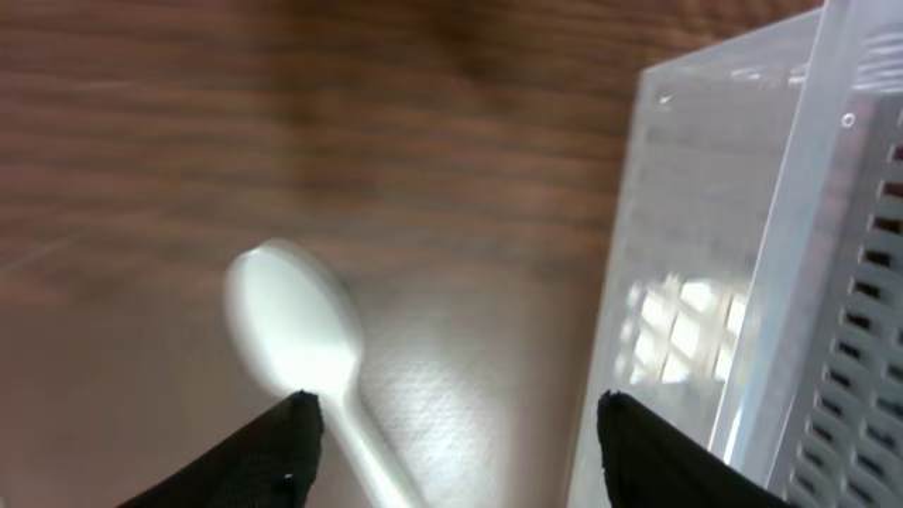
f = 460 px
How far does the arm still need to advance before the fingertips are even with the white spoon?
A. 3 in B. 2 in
A.
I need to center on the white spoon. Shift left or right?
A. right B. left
B.
